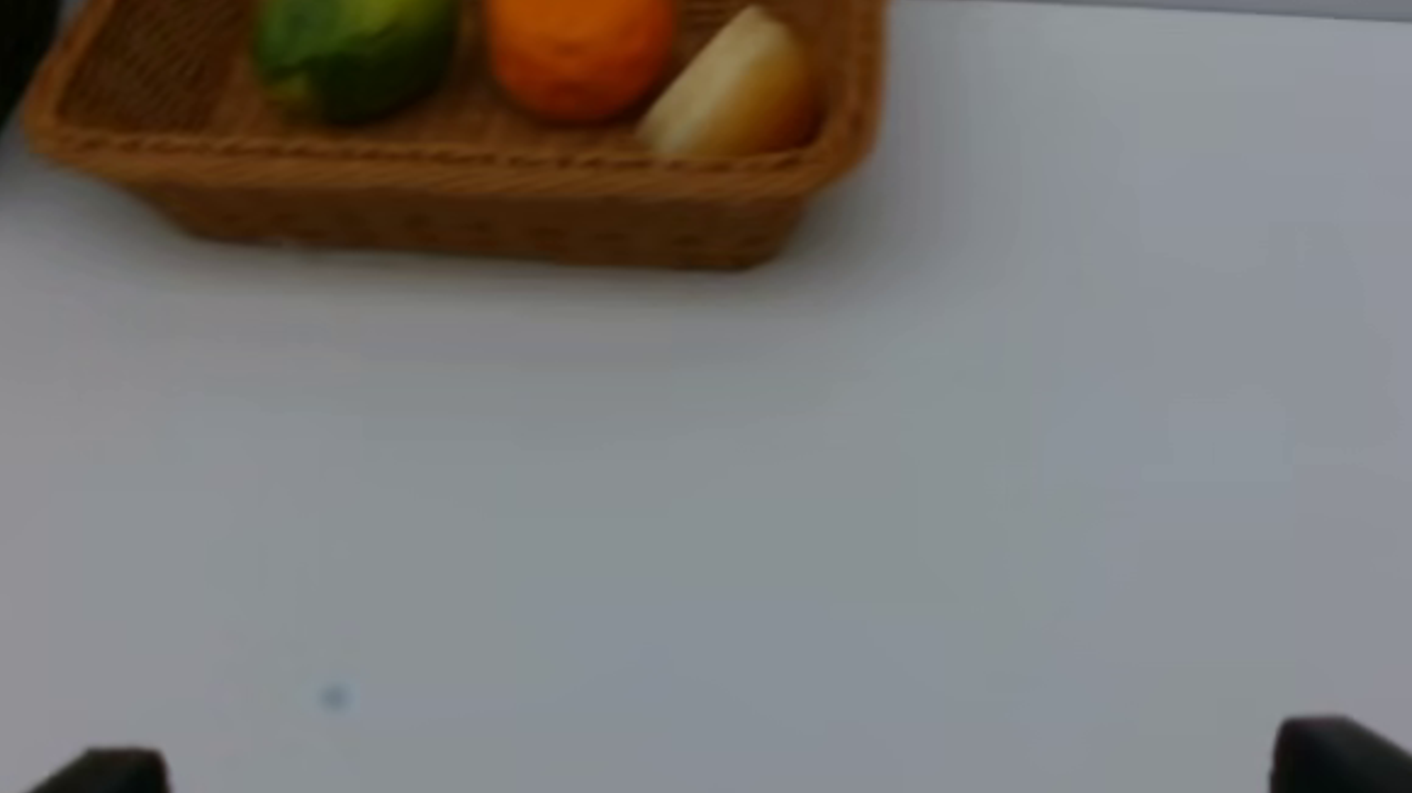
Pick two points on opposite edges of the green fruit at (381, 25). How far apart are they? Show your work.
True size: about 7.4 cm
Opposite edges: (259, 25), (458, 25)
Apparent size = 458 - 259 = 199 px
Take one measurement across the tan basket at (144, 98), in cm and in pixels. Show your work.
True size: about 29.2 cm
Opposite edges: (53, 49), (883, 67)
Apparent size = sqrt((883 - 53)^2 + (67 - 49)^2) = 830 px
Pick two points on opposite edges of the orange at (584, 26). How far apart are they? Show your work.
True size: about 7.1 cm
Opposite edges: (488, 26), (675, 26)
Apparent size = 675 - 488 = 187 px
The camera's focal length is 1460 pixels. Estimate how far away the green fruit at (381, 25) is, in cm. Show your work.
Distance = focal length * true size / apparent size = 1460 * 7.4 / 199 = 54.3 cm
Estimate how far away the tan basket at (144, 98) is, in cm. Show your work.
Distance = focal length * true size / apparent size = 1460 * 29.2 / 830 = 51.4 cm
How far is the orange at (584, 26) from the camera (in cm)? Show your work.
Distance = focal length * true size / apparent size = 1460 * 7.1 / 187 = 55.4 cm
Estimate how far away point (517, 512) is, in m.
0.473
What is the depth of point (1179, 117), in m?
0.599
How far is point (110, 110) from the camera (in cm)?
53.3
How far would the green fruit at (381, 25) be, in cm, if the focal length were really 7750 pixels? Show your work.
Distance = focal length * true size / apparent size = 7750 * 7.4 / 199 = 288.2 cm
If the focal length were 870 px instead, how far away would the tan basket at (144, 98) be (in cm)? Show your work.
Distance = focal length * true size / apparent size = 870 * 29.2 / 830 = 30.6 cm
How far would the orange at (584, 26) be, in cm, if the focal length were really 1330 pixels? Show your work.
Distance = focal length * true size / apparent size = 1330 * 7.1 / 187 = 50.5 cm
